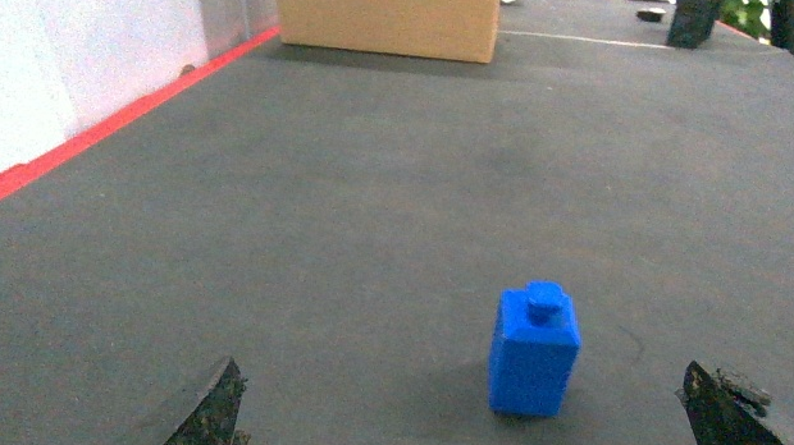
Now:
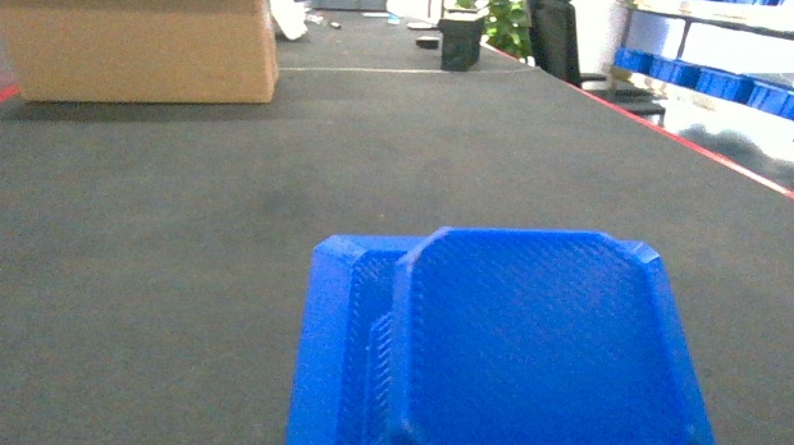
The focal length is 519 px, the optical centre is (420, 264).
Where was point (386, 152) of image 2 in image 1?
[609, 125]
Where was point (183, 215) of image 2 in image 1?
[419, 158]
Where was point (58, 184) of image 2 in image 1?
[313, 117]
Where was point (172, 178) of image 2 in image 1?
[406, 123]
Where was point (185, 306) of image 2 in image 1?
[427, 239]
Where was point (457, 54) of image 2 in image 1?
[689, 29]
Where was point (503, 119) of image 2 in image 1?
[740, 105]
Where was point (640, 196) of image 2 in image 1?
out of view
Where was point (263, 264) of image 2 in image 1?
[495, 213]
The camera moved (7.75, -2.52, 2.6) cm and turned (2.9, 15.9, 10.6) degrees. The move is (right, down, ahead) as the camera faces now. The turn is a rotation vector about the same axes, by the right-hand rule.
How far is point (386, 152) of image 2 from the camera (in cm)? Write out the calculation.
In image 1: (609, 125)
Lens distortion: small
With the camera's turn undone = (609, 125) rotated by (-2.9, -15.9, -10.6) degrees = (433, 142)
Parallax in x = 433 - 386 = 47 px
Pixels from centre = 433 - 420 = 13 px
Depth = (focal length × move right - pixels from centre × move ahead) / parallax = (519 × 7.75 - 13 × 2.6) / 47 = (4022.25 - 33.8) / 47 = 3988.45 / 47 = 84.9 cm
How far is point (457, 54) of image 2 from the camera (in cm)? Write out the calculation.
In image 1: (689, 29)
Lens distortion: small
With the camera's turn undone = (689, 29) rotated by (-2.9, -15.9, -10.6) degrees = (484, 50)
Parallax in x = 484 - 457 = 27 px
Pixels from centre = 484 - 420 = 64 px
Depth = (focal length × move right - pixels from centre × move ahead) / parallax = (519 × 7.75 - 64 × 2.6) / 27 = (4022.25 - 166.4) / 27 = 3855.85 / 27 = 142.8 cm
